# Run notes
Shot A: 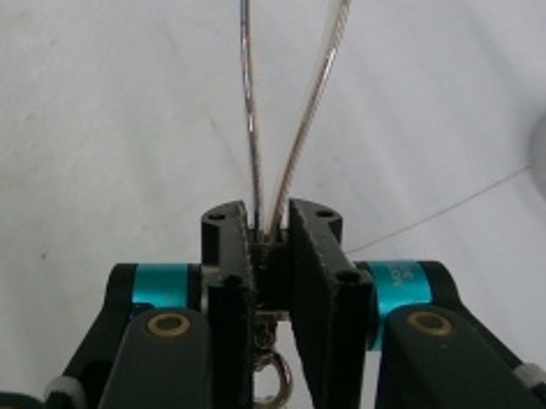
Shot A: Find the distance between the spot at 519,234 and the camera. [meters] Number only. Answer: 0.206
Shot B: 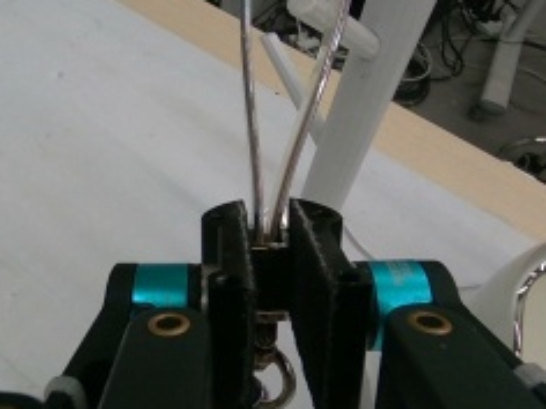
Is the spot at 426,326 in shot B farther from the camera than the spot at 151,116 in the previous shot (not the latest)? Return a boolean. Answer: False
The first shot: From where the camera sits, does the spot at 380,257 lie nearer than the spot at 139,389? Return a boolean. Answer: False
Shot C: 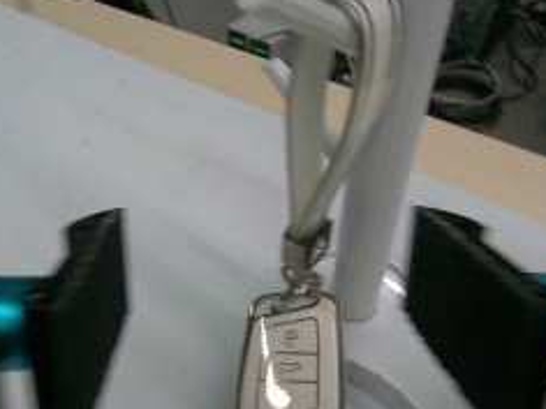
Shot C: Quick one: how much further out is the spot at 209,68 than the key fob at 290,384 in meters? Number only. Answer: 0.227
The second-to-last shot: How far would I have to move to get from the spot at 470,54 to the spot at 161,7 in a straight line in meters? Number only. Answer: 1.560
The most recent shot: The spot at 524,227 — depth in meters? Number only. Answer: 0.274
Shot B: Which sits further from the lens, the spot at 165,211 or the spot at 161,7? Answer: spot at 161,7
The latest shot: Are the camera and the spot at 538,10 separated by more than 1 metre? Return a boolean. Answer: True
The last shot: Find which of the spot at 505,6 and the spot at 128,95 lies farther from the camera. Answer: spot at 505,6
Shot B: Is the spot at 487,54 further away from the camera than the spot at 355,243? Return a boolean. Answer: True
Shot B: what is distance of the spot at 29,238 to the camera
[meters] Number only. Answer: 0.249
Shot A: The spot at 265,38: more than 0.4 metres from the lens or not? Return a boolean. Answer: False
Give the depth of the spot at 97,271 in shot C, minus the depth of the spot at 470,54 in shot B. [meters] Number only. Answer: -1.681
